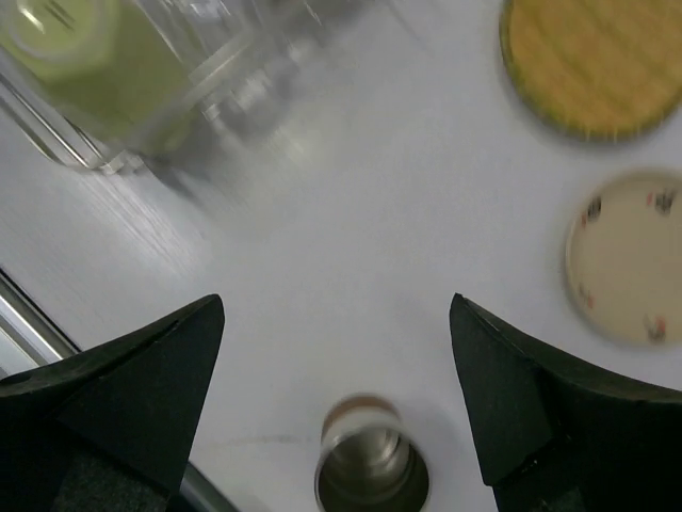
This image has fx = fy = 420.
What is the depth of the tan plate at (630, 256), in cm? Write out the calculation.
Physical size ~ 14.4 cm
Edges: (622, 176), (622, 340)
Apparent size = 340 - 176 = 164 px
Depth = focal length * physical size / apparent size = 420 * 14.4 / 164 = 36.9 cm
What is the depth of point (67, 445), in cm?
6.9
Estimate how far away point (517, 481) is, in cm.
9.0
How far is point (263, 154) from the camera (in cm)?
35.6
